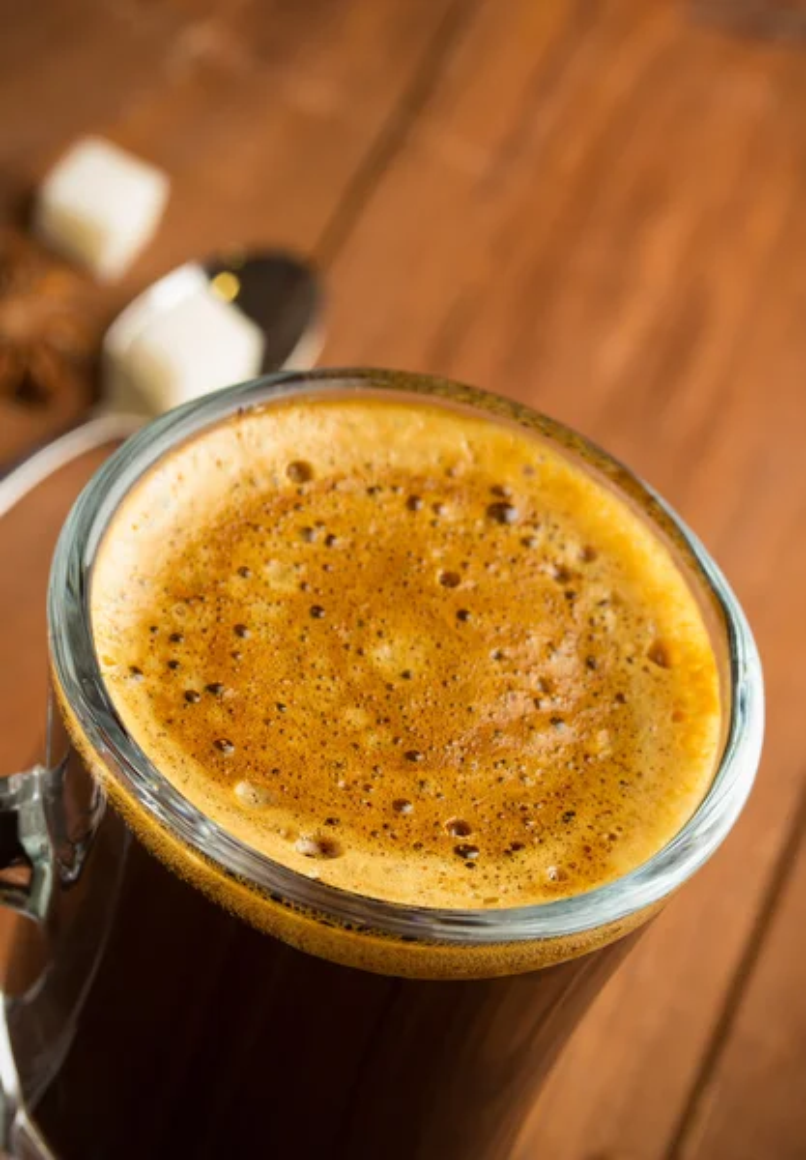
**Find the distance between the coffee foam and the camera. Roughly is fine.**
About 27 centimeters.

**Find the distance between the cup rim and the camera. Roughly is fine.**
About 24 centimeters.

**Find the distance between the spot at column 105, row 109 and the camera. Roughly is fine.**
About 44 centimeters.

**Find the distance between the spot at column 285, row 292 and the camera. Roughly is fine.**
About 41 centimeters.

